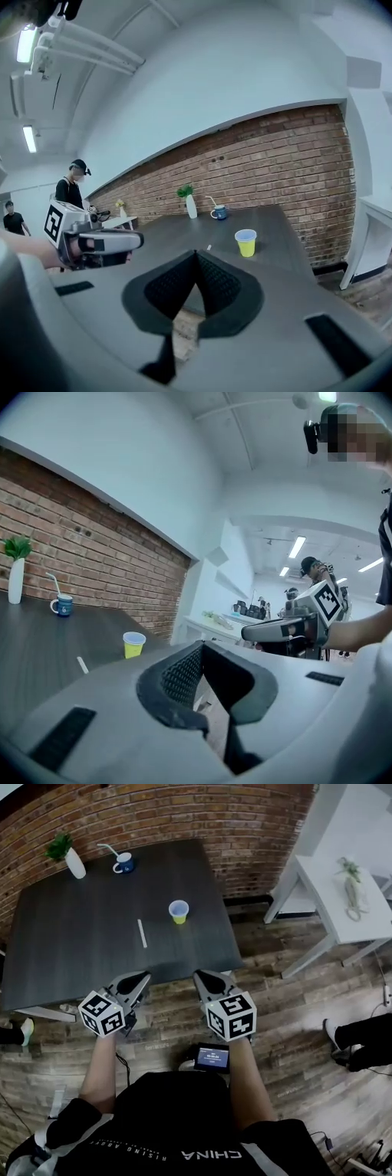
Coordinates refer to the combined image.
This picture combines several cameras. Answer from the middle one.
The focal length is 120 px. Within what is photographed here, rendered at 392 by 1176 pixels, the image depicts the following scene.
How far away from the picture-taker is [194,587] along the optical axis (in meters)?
1.365

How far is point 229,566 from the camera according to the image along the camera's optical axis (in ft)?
7.521

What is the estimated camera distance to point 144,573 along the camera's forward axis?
0.970 meters

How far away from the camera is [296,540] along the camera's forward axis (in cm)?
221.6

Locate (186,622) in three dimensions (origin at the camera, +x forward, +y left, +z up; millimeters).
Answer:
(1162, 92, -350)

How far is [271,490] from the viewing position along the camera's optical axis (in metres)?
1.119

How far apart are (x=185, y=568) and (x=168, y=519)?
0.645m

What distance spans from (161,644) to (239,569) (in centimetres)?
292.5

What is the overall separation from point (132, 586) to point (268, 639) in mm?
980

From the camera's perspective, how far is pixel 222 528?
1.306 meters

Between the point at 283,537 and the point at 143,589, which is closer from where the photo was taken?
the point at 143,589

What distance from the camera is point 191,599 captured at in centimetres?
134.9

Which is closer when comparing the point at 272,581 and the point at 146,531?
the point at 146,531

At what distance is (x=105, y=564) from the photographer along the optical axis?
2.243 feet

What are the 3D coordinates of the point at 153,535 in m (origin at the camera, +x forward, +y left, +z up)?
(0.958, 0.385, 0.468)

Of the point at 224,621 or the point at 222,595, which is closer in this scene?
the point at 224,621

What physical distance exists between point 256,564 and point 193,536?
4.481 metres
